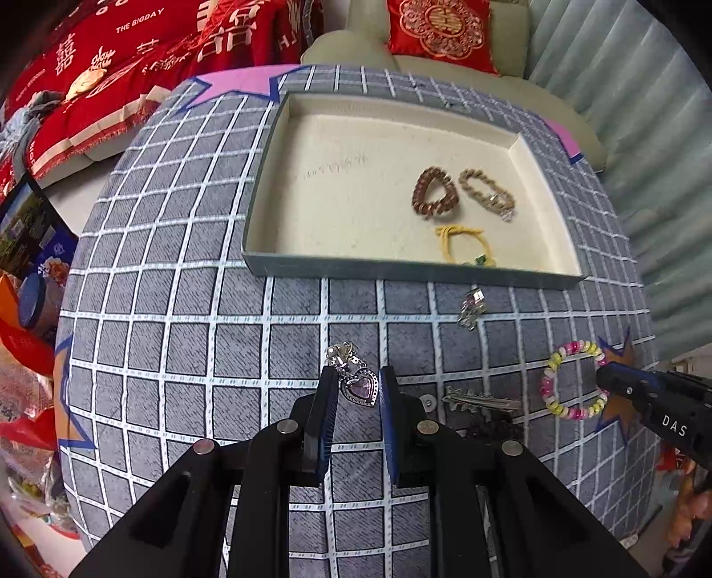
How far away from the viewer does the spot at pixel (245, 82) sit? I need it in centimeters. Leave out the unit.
28.1
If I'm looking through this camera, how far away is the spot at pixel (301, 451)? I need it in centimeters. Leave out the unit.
6.8
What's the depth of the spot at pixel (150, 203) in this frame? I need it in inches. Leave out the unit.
7.8
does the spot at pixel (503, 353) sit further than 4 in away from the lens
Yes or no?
Yes
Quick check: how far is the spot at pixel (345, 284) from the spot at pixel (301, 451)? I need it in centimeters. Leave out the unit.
14.1
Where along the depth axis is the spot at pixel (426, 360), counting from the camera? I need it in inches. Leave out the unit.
7.4
